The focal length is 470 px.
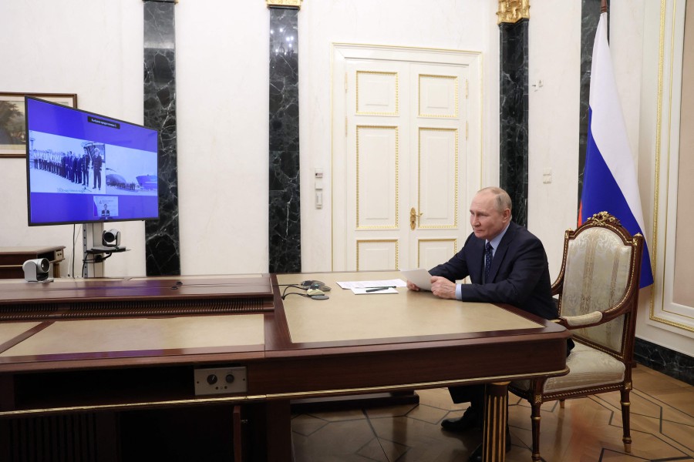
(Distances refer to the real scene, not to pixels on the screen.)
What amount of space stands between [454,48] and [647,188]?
2.55 metres

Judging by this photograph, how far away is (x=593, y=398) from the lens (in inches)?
112

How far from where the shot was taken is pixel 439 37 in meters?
4.96

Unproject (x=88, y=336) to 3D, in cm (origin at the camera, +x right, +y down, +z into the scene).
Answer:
(-75, 31, 136)

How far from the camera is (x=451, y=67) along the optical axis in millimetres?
4988

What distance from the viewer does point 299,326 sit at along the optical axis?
147cm

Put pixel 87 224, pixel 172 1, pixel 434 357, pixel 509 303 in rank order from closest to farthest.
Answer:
pixel 434 357 < pixel 509 303 < pixel 87 224 < pixel 172 1

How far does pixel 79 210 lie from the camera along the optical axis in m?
2.19

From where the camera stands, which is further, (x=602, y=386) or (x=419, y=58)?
(x=419, y=58)

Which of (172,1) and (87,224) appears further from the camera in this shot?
(172,1)

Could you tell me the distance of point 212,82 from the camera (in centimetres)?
454

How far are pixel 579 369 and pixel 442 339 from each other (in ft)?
3.67

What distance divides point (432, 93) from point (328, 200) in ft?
5.26

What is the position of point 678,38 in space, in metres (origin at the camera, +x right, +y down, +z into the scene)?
(2.17, -1.27, 3.06)

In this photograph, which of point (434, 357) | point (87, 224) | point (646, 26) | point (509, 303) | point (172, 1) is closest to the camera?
point (434, 357)

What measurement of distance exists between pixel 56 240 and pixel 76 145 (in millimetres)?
2791

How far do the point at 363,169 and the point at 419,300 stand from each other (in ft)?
10.2

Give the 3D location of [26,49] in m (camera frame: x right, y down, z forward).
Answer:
(-2.95, -1.67, 4.28)

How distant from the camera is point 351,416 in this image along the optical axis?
261cm

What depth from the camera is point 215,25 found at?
4.53 meters

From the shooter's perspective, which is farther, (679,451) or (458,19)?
(458,19)

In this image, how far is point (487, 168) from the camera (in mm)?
5098

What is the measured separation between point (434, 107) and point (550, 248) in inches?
73.8
